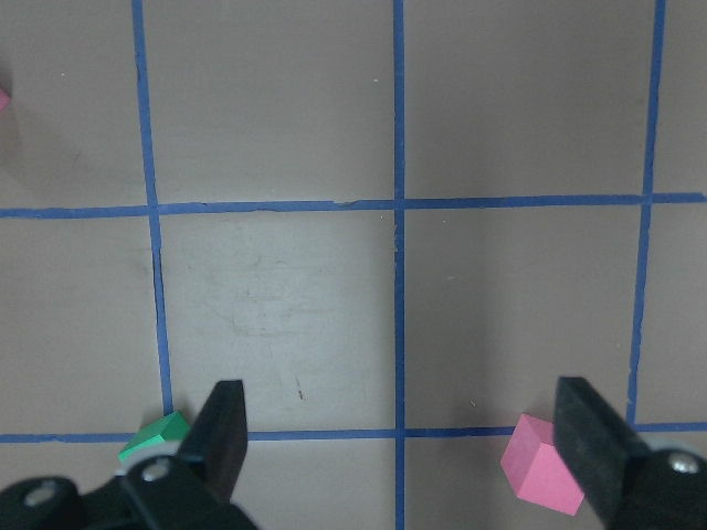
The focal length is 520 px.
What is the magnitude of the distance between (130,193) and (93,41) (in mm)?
142

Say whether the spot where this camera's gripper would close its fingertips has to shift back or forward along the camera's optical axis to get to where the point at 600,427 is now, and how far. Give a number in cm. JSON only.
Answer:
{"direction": "back", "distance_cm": 4.3}

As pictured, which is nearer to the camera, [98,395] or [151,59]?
[151,59]

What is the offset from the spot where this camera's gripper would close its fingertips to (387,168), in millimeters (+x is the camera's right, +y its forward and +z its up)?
(12, 336, 130)

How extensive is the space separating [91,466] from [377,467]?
0.30m

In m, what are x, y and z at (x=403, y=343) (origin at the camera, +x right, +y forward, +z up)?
(0.042, 0.523, -0.082)

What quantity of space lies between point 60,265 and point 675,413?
2.114 ft

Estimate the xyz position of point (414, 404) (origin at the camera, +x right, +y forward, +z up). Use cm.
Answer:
(5.4, 53.4, -14.6)

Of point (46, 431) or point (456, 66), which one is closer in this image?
point (456, 66)

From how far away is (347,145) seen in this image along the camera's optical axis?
1.612 ft

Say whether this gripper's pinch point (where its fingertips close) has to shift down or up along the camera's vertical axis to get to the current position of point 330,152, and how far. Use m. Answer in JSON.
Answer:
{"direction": "up", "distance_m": 0.144}

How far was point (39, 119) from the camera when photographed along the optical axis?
1.595 ft

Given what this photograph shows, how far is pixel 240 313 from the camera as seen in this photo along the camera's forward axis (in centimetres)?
51.8

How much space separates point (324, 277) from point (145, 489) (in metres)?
0.42

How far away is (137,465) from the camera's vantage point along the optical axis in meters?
0.10

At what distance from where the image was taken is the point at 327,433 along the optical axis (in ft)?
1.77

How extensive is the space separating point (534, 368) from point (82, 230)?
0.47 metres

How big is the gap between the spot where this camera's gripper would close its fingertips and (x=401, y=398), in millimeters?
388

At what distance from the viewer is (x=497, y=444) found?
541 mm

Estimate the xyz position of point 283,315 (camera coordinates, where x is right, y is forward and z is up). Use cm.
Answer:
(-7.9, 51.8, -5.2)

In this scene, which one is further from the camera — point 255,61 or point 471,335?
point 471,335

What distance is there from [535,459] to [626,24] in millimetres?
411

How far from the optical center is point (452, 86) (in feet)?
1.58

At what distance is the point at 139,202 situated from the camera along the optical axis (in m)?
0.50

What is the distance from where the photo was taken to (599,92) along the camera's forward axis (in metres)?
0.48
